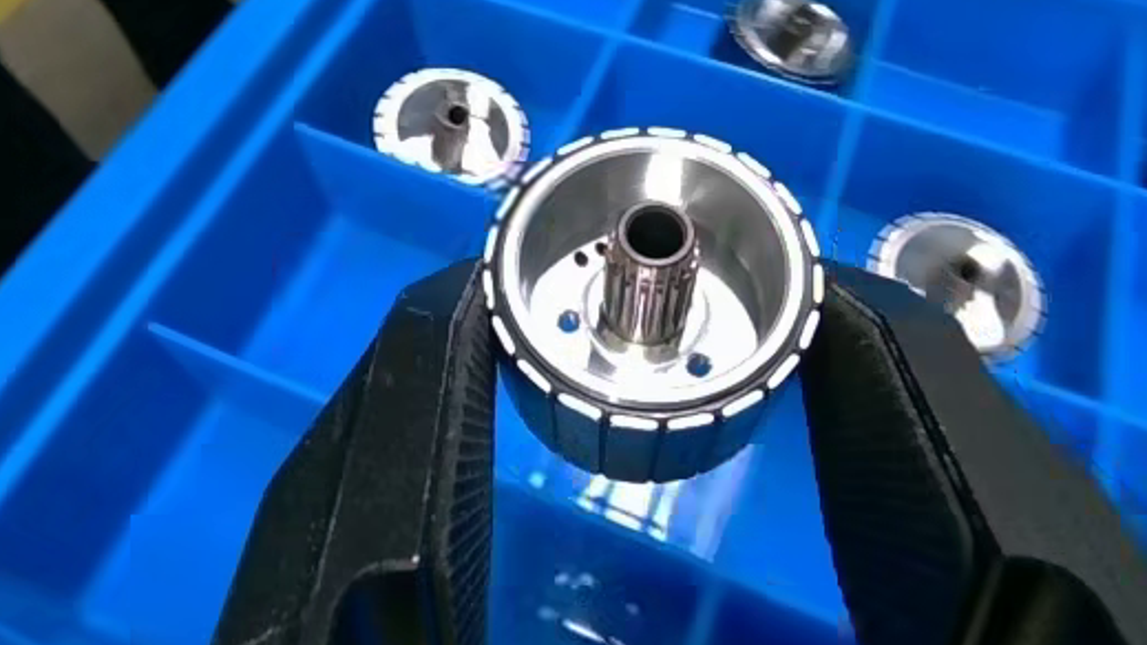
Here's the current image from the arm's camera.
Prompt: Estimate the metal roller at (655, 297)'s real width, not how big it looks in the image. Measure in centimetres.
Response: 3.3 cm

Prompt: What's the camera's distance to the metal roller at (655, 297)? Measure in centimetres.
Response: 8.6 cm

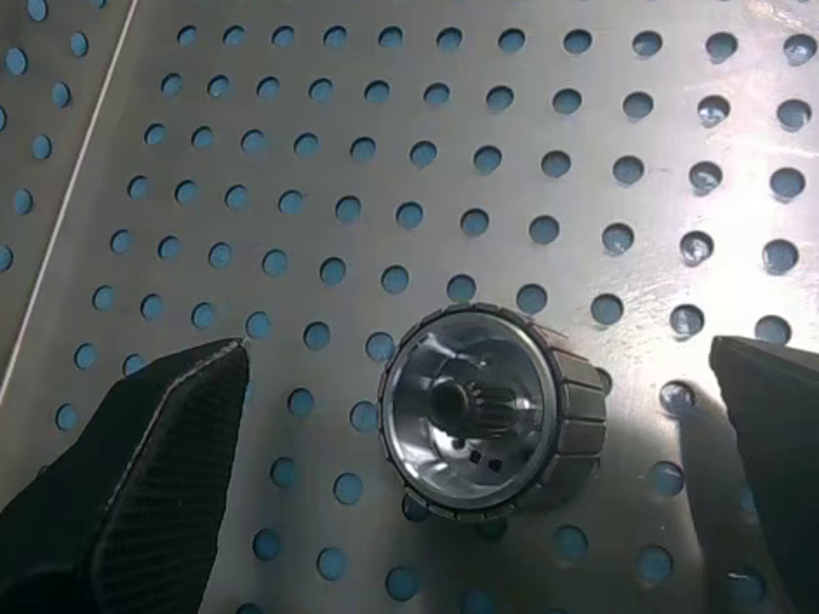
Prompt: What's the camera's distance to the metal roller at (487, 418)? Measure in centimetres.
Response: 10.8 cm

